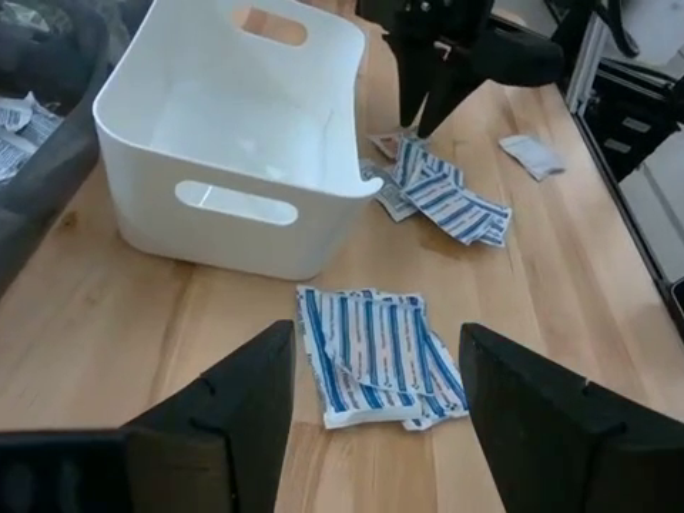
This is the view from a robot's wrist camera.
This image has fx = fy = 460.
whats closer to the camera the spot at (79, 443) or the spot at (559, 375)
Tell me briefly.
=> I'd say the spot at (79, 443).
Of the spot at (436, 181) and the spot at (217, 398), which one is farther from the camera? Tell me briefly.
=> The spot at (436, 181) is more distant.
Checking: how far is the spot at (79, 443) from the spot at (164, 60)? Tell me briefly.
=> It comes to 32.8 centimetres.
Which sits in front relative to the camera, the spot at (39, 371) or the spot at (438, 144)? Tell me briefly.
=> Should be the spot at (39, 371).
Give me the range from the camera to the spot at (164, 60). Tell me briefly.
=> 31.1 centimetres from the camera.
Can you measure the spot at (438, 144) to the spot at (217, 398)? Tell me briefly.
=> I'd say 40.3 centimetres.
